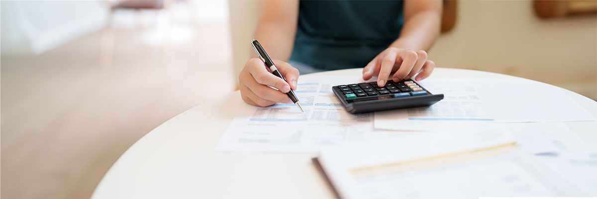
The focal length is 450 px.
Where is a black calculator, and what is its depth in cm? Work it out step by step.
Pixel: (384, 96)
Opposite edges: (337, 96), (443, 95)
Apparent size = √((443 - 337)² + (96 - 95)²) = 106 px
Real size ≈ 15.8 cm
Distance = focal length × real size / apparent size = 450 × 15.8 / 106 = 67.1 cm
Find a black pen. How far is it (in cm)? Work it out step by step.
Pixel: (273, 69)
Opposite edges: (251, 40), (304, 111)
Apparent size = √((304 - 251)² + (111 - 40)²) = 89 px
Real size ≈ 14.4 cm
Distance = focal length × real size / apparent size = 450 × 14.4 / 89 = 72.8 cm
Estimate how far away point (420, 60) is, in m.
0.75
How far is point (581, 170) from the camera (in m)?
0.50
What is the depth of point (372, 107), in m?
0.66
